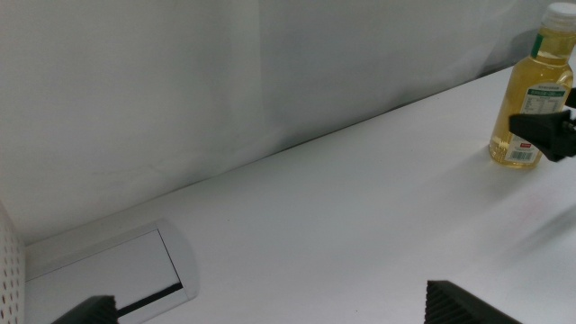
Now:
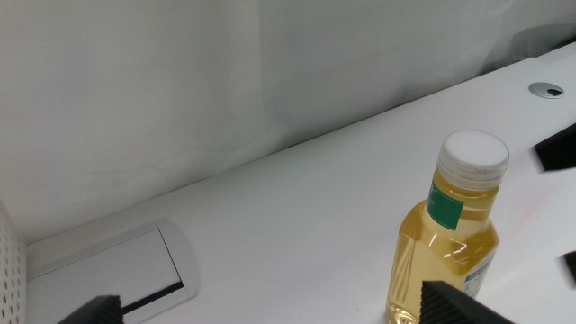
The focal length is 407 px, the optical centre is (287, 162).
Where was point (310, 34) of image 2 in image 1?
[310, 36]
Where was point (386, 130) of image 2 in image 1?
[386, 131]
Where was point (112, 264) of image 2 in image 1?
[111, 264]
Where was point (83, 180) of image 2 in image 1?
[82, 181]
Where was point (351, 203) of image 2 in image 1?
[350, 205]
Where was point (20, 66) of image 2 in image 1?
[20, 66]
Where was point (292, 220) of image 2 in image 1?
[291, 222]
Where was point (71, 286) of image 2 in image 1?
[70, 287]
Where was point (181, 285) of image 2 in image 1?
[180, 286]
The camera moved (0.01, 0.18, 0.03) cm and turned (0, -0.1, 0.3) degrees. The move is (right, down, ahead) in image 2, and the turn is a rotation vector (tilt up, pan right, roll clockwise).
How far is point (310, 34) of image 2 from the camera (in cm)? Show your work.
Match in image 1: (310, 36)
Lens distortion: small
Without the rotation = (310, 36) rotated by (0, 0.1, -0.3) degrees = (310, 36)
Shift in y = 36 - 34 = 2 px, too small to triangulate
Depth by eye ≈ 47.6 cm
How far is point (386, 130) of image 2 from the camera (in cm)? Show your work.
Match in image 1: (386, 131)
Lens distortion: small
Without the rotation = (386, 131) rotated by (0, 0.1, -0.3) degrees = (387, 130)
Shift in x = 387 - 386 = 1 px, too small to triangulate
Depth by eye ≈ 58.8 cm
